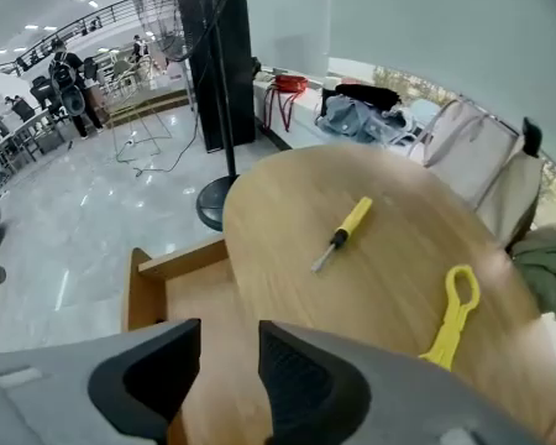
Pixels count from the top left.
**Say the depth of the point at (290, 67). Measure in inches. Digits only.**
45.6

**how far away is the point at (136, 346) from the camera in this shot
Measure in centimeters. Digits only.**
5.3

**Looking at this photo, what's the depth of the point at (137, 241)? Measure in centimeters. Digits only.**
72.6

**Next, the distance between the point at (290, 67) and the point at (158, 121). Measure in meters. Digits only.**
1.823

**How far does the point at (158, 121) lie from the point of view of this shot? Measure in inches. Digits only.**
75.9

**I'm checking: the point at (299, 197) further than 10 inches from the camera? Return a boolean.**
true

